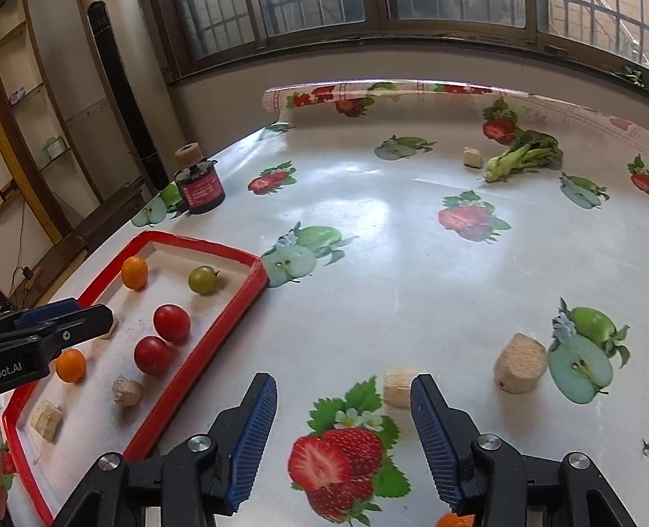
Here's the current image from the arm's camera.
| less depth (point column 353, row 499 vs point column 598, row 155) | point column 353, row 499 |
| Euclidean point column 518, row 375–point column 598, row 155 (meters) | 0.453 |
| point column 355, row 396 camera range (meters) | 0.194 |
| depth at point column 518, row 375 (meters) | 0.154 |
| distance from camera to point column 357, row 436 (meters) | 0.174 |
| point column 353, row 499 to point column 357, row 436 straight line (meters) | 0.040 |
